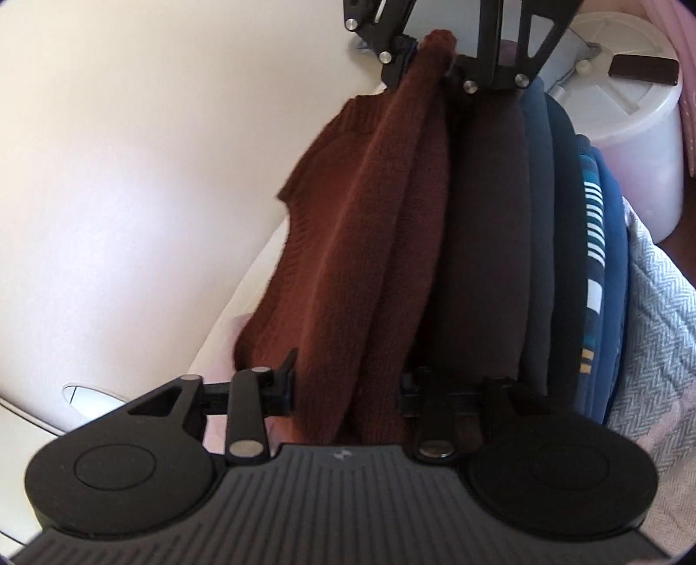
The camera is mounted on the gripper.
**Question:** Find the depth of point (273, 22).
[1] 111 mm
[2] 463 mm
[3] 179 mm
[4] 288 mm
**Answer:** [2]

**Question:** How much distance separates the camera from point (185, 337)?
[1] 794 mm
[2] 3814 mm
[3] 1740 mm
**Answer:** [1]

**Question:** Identify whichever of point (438, 428) and point (104, 257) lies farther from the camera.
[1] point (104, 257)
[2] point (438, 428)
**Answer:** [1]

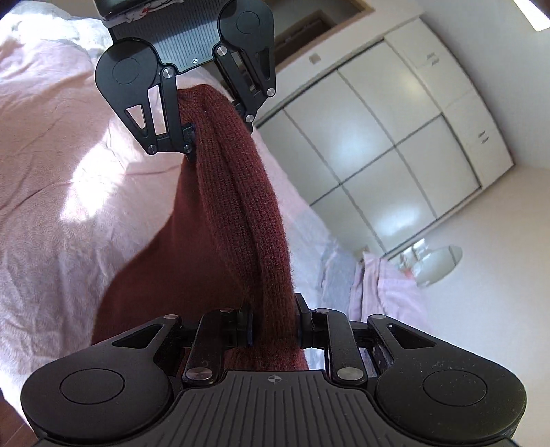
**Question:** Find the depth of point (318, 120).
[1] 944 mm
[2] 2026 mm
**Answer:** [2]

**Question:** How much distance separates the camera from point (414, 148)?
[1] 920 mm
[2] 3824 mm
[3] 7795 mm
[4] 1876 mm
**Answer:** [4]

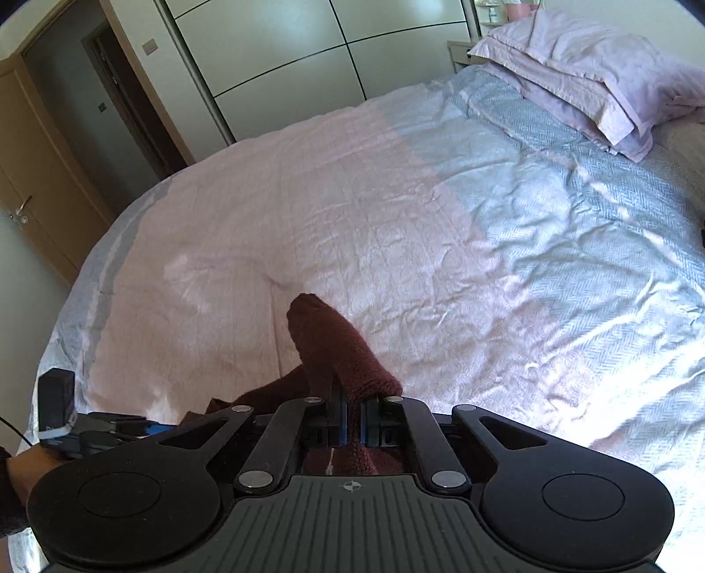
**Question:** Find the depth of point (378, 145).
[1] 401 mm
[2] 760 mm
**Answer:** [2]

**Question:** How much distance separates the camera from point (236, 518)?
[1] 46 mm
[2] 29 mm
**Answer:** [1]

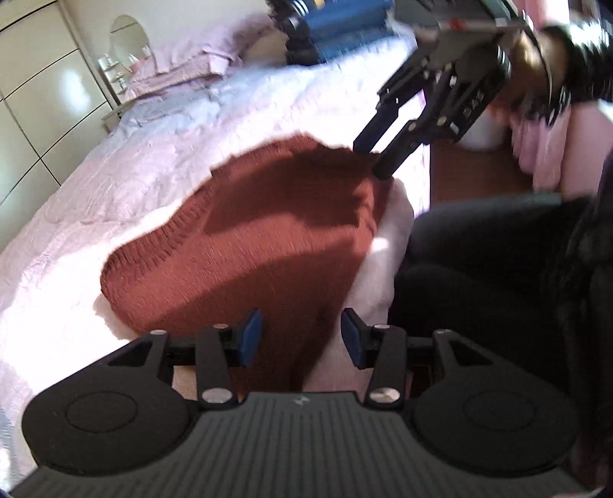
**Question:** Find the depth of point (155, 223).
[1] 237 mm
[2] 1032 mm
[3] 632 mm
[4] 387 mm
**Answer:** [4]

**Question:** How much distance separates the camera from point (100, 55)?
[1] 1398 mm
[2] 3024 mm
**Answer:** [1]

